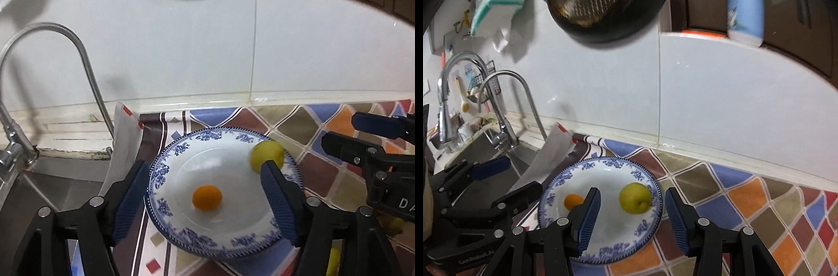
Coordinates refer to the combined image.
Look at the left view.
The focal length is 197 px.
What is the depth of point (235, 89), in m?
0.342
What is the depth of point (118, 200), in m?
0.076
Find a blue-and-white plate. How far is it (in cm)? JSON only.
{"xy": [175, 170], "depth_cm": 28.1}
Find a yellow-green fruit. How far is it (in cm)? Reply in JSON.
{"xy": [266, 152], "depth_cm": 25.1}
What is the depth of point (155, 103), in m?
0.351
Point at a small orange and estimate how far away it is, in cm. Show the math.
Location: (207, 198)
Opposite edges: (191, 198), (222, 198)
Span in pixels = 222 − 191 = 31 px
Actual span ≈ 3.8 cm
Distance = focal length × actual span / span in pixels = 197 × 3.8 / 31 = 24.1 cm
